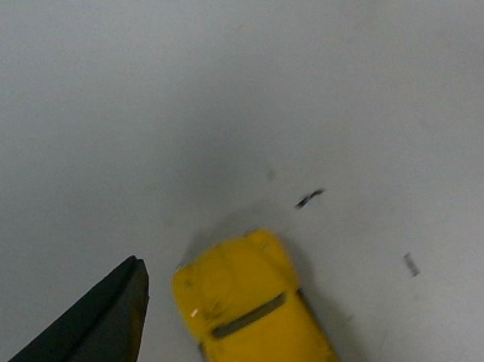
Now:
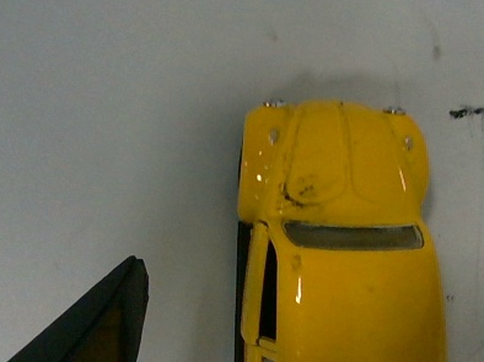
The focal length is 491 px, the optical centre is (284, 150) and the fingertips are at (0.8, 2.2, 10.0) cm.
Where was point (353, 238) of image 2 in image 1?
[250, 318]
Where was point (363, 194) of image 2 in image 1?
[247, 291]
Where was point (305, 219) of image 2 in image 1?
[221, 322]
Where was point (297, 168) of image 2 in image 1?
[207, 296]
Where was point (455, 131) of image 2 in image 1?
[304, 215]
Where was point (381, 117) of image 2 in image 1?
[244, 240]
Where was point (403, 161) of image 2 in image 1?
[265, 257]
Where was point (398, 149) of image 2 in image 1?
[260, 252]
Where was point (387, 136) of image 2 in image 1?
[250, 249]
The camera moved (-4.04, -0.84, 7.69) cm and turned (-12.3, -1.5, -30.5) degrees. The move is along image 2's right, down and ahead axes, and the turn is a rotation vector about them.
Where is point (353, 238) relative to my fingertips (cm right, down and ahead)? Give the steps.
Same point in image 1: (250, 318)
Lens distortion: small
Without the rotation = (250, 318) rotated by (12.3, 1.5, 30.5) degrees = (213, 176)
Shift in x = 213 - 353 = -140 px
Pixels from centre = 213 - 284 = -71 px
Depth = (focal length × move right - pixels from centre × move ahead) / shift = (491 × (-4.04) - (-71) × 7.69) / (-140) = (-1983.64 - (-545.99)) / (-140) = -1437.65 / (-140) = 10.3 cm
Right of the camera = (x - centre x) × depth / focal length = (353 - 284) × 10.3 / 491 = 1.4 cm
Down from the camera = (y - centre y) × depth / focal length = (238 - 150) × 10.3 / 491 = 1.8 cm
Offset = (right, down, depth) - fingertips = (1.4, 1.8, 10.3) - (0.8, 2.2, 10.0) = (0.6, -0.4, 0.3) cm
Is that point where the fingertips would close? yes
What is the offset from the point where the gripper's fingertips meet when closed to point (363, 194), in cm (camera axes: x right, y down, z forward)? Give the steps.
Same point in image 1: (247, 291)
Lens distortion: small
Without the rotation = (247, 291) rotated by (12.3, 1.5, 30.5) degrees = (223, 153)
Shift in x = 223 - 363 = -140 px
Pixels from centre = 223 - 284 = -61 px
Depth = (focal length × move right - pixels from centre × move ahead) / shift = (491 × (-4.04) - (-61) × 7.69) / (-140) = (-1983.64 - (-469.09)) / (-140) = -1514.55 / (-140) = 10.8 cm
Right of the camera = (x - centre x) × depth / focal length = (363 - 284) × 10.8 / 491 = 1.7 cm
Down from the camera = (y - centre y) × depth / focal length = (194 - 150) × 10.8 / 491 = 1.0 cm
Offset = (right, down, depth) - fingertips = (1.7, 1.0, 10.8) - (0.8, 2.2, 10.0) = (0.9, -1.2, 0.8) cm
Is that point where the fingertips would close? maybe
